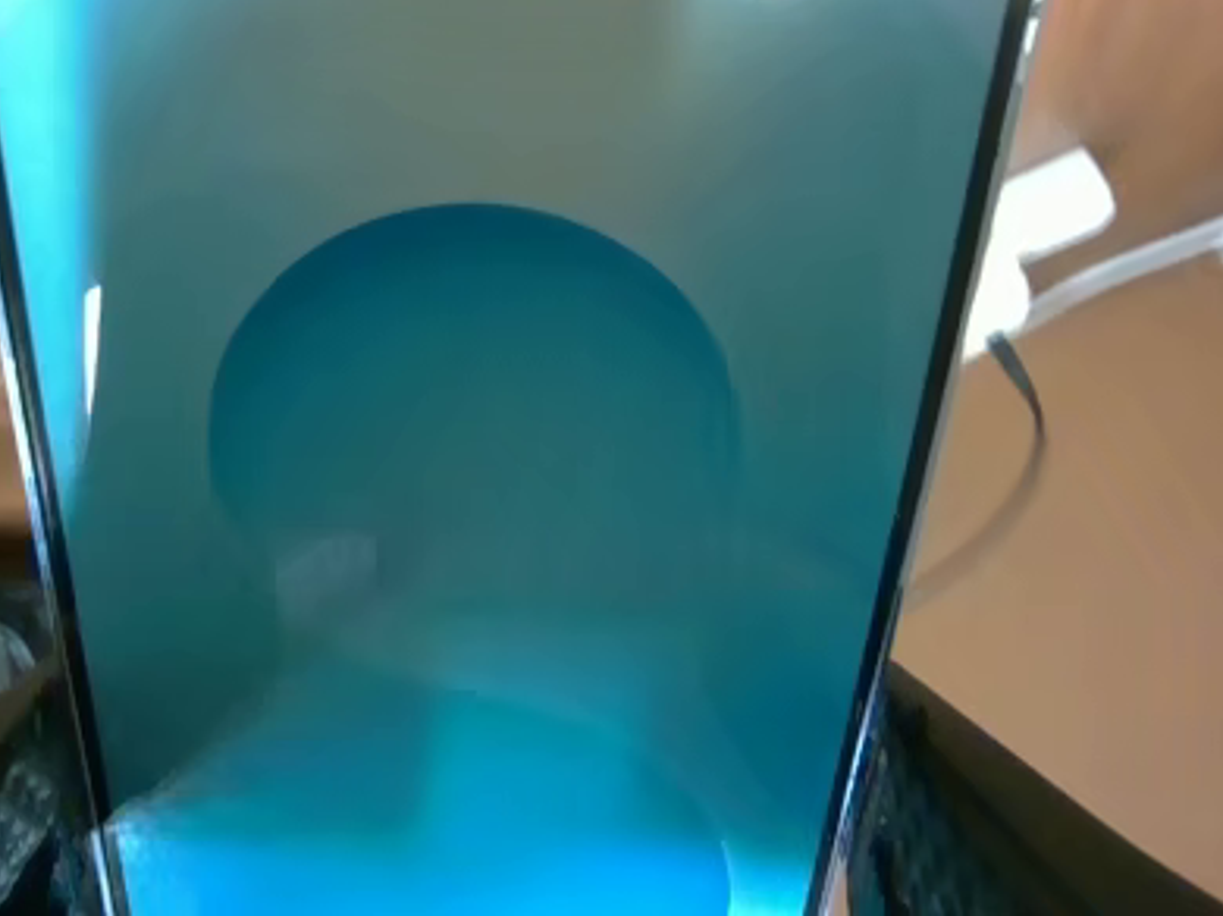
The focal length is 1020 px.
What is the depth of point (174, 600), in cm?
8.3
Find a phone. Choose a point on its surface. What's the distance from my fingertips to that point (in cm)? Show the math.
Where the fingertips would meet: at (469, 714), depth ≈ 9.5 cm
Phone: at (487, 89), depth ≈ 6.9 cm
Forward = object depth - fingertip depth = 6.9 - 9.5 = -2.6 cm
Right of the fingertips ≈ 0.2 cm
Down from the fingertips ≈ -5.2 cm
Distance = √(forward² + right² + down²) = √((-2.6)² + 0.2² + (-5.2)²) = 5.8 cm
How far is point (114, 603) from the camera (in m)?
0.08
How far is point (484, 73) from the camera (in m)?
0.07
